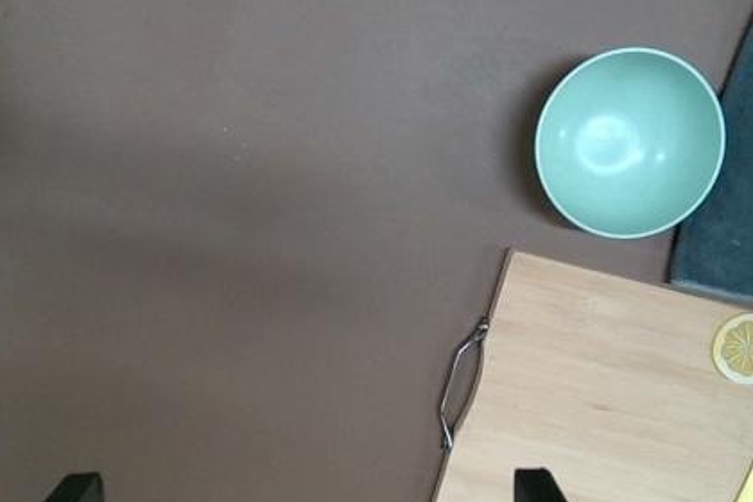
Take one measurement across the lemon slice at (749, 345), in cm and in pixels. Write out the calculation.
Actual size ≈ 5.6 cm
Endpoints: (749, 314), (749, 382)
Size in the image = 382 − 314 = 68 px
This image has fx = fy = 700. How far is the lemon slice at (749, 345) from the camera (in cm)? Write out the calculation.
Depth = focal length × actual size ÷ size in the image = 700 × 5.6 ÷ 68 = 57.6 cm
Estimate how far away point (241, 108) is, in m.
0.536
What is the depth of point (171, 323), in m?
0.564
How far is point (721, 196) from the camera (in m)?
0.538
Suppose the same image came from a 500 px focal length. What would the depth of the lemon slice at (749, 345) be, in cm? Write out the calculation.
Depth = focal length × actual size ÷ size in the image = 500 × 5.6 ÷ 68 = 41.2 cm
